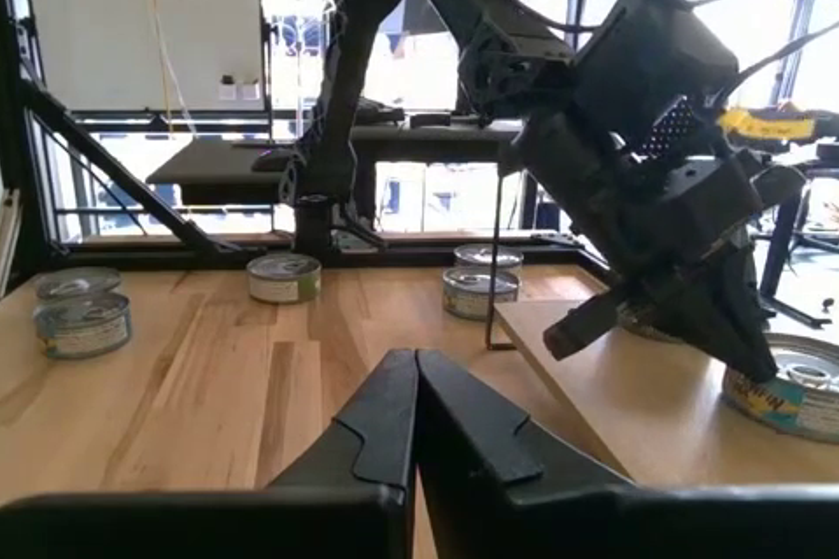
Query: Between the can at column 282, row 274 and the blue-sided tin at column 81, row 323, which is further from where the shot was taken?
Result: The can.
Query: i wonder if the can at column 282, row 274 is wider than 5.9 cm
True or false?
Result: True.
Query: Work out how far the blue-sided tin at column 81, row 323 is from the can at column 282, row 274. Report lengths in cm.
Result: 21.7 cm.
